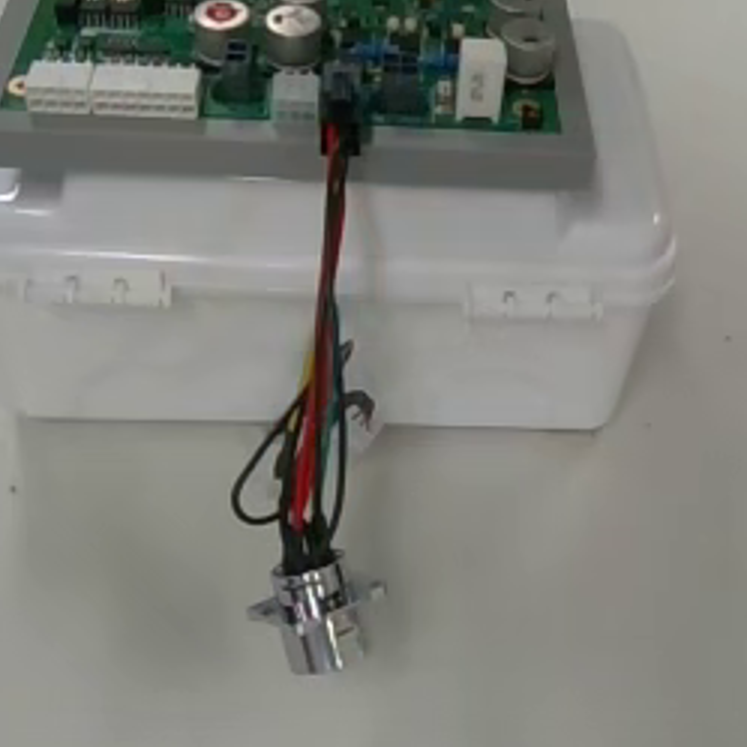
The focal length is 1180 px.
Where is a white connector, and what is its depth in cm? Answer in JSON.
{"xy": [46, 85], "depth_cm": 36.1}
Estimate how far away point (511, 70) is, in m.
0.388
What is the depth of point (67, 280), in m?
0.391
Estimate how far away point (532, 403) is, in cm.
46.9
